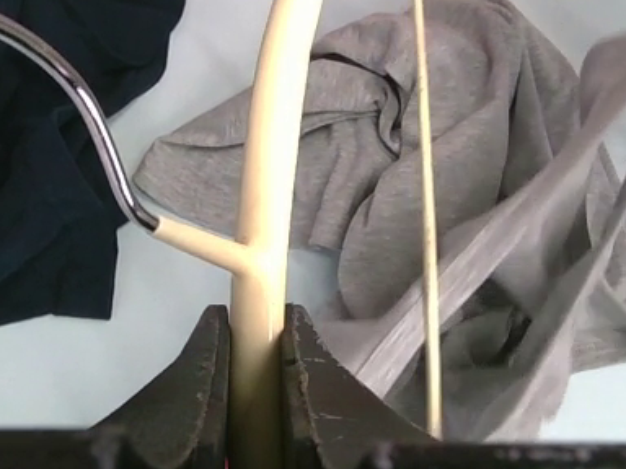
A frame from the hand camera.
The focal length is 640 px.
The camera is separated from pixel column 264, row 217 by 13 cm.
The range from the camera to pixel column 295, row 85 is 14 cm.
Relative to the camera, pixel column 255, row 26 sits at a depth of 43 cm.
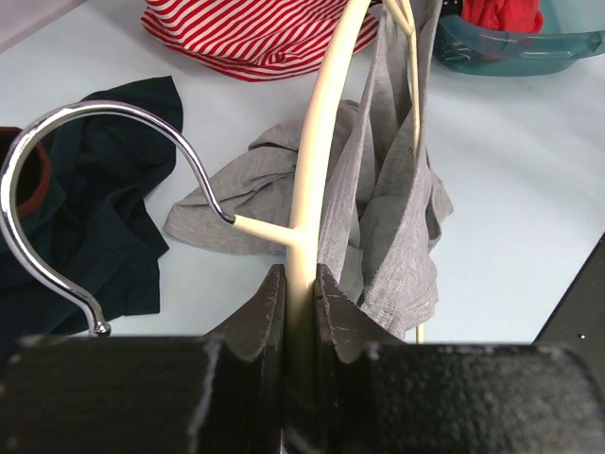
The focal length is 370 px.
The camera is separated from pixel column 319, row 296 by 11 cm.
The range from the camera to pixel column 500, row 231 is 40 cm.
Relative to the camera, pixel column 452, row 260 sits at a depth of 38 cm.
